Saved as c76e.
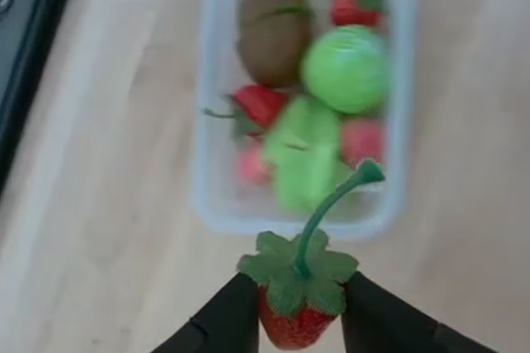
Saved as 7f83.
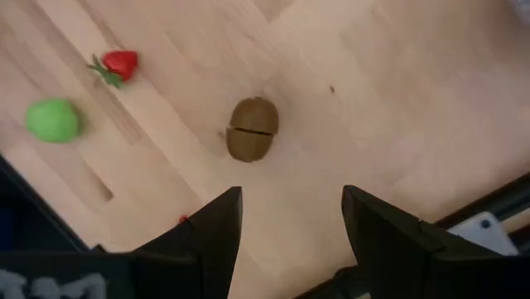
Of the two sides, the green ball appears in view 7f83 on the left.
